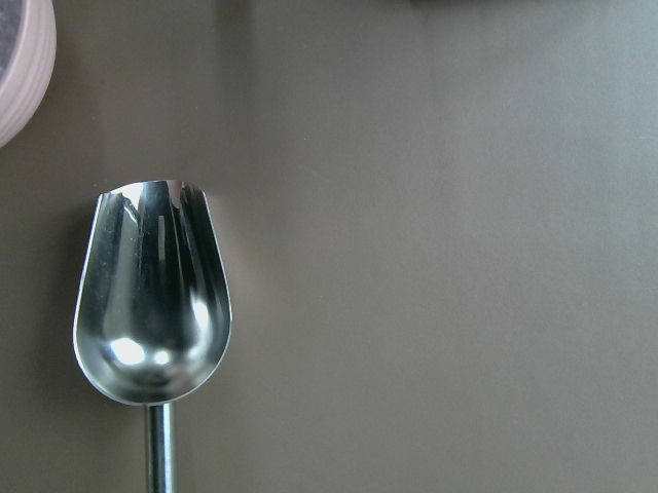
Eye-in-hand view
Input: Which has more distance from the camera: the point at (560,427) or the point at (115,276)? Answer in a sentence.
Output: The point at (560,427) is farther.
Input: How far into the scene is the point at (625,106), counting from the camera? (in centimetres) Tell me briefly.
Output: Roughly 37.0 cm.
Input: Let me know the depth of the point at (45,421). (in centimetres) Tell me briefly.
Output: 33.6 cm, roughly.
Input: What distance separates the point at (45,421) from the point at (445,88)? (in centimetres) Tell me briefly.
Output: approx 37.8 cm
Input: How far into the scene is the point at (561,105), counting from the camera? (in centimetres) Tell me briefly.
Output: About 36.6 cm.
Input: Tell me the distance from the viewpoint to the point at (445,88). (in centimetres) Tell me briefly.
Output: Roughly 35.9 cm.
Input: Estimate the camera's range to the point at (275,475). (in centimetres) Tell me briefly.
Output: Estimated at 34.9 cm.
